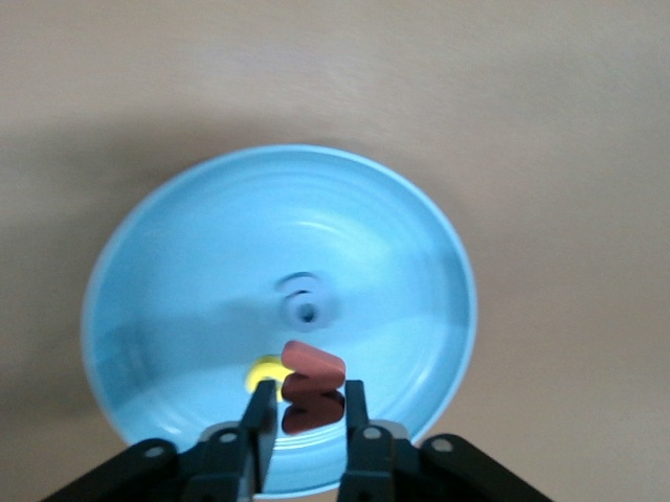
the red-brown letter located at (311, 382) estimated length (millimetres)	31
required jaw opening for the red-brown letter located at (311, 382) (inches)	0.8
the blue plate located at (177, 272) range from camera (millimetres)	205
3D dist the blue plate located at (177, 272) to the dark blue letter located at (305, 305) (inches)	2.7
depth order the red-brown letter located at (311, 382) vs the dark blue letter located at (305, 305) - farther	dark blue letter
